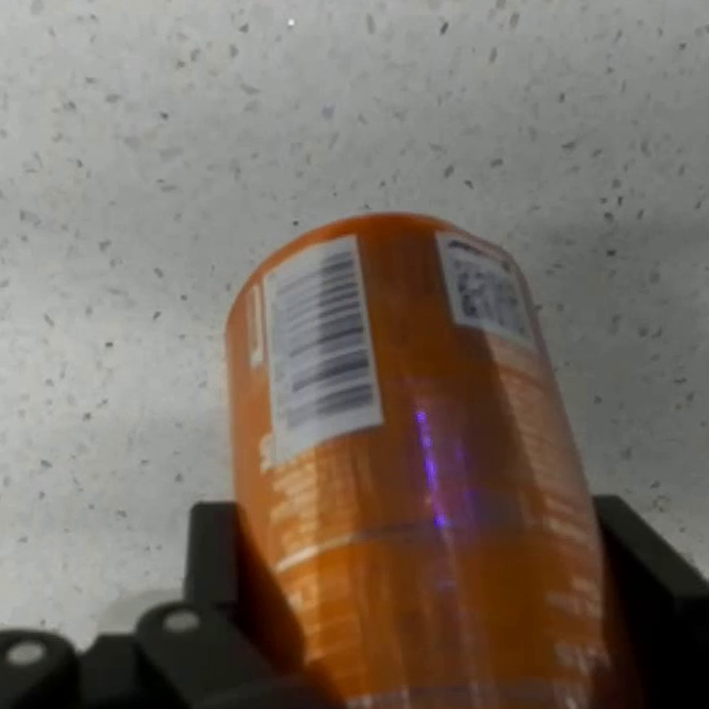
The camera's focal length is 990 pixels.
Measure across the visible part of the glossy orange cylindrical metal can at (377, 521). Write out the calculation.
Physical span ≈ 5.2 cm
Endpoints: (245, 556), (583, 468)
Span in the image = √((583 − 245)² + (556 − 468)²) = 349 px
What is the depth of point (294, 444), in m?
0.147
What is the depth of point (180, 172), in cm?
25.0
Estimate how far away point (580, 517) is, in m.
0.140
